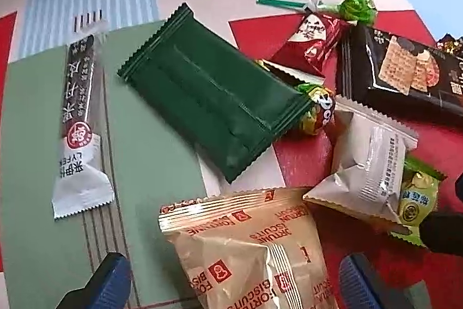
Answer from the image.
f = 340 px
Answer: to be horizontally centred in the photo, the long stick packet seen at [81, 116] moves right.
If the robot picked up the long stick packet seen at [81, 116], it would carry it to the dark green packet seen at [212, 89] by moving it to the right in the frame.
